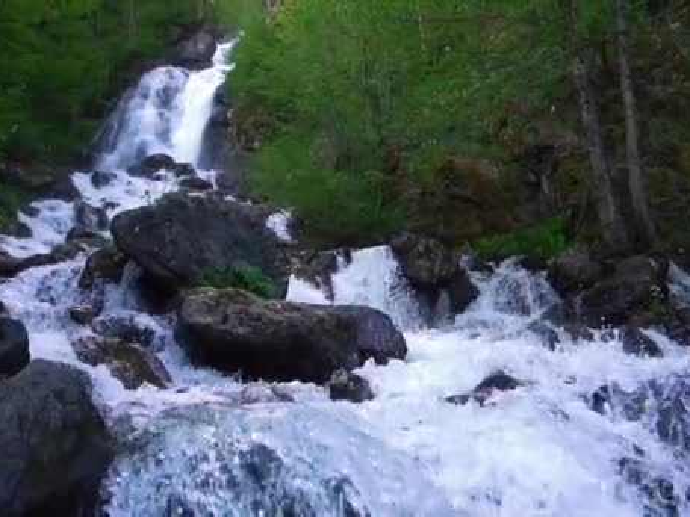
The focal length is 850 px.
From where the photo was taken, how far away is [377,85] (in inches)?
796

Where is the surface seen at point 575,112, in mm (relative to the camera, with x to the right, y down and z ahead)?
(4976, -3150, 18392)

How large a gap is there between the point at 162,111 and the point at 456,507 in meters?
28.8

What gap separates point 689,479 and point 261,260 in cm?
774

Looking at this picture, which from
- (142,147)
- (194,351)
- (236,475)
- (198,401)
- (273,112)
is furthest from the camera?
(142,147)

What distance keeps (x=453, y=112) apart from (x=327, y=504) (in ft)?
32.6

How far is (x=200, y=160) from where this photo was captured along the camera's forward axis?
31.3 meters

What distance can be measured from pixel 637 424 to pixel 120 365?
5.71 metres

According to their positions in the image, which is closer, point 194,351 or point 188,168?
point 194,351

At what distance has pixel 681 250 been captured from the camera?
1473 cm

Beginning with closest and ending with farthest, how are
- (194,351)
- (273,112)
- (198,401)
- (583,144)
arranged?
(198,401) → (194,351) → (583,144) → (273,112)

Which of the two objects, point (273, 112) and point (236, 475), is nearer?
point (236, 475)

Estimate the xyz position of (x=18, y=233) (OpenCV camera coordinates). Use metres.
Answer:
(-7.57, -0.58, 19.64)

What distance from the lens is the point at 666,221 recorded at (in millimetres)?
15598

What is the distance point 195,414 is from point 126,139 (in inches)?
988

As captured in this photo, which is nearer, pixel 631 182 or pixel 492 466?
pixel 492 466

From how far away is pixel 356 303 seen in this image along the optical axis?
15.1 metres

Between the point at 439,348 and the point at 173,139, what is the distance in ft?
74.5

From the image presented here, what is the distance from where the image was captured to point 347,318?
421 inches

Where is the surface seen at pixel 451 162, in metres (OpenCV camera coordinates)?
(2.35, -2.12, 18.75)

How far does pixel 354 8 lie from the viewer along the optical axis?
68.1 feet

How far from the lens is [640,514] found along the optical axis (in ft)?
24.3

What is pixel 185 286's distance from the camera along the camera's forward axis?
1285 centimetres
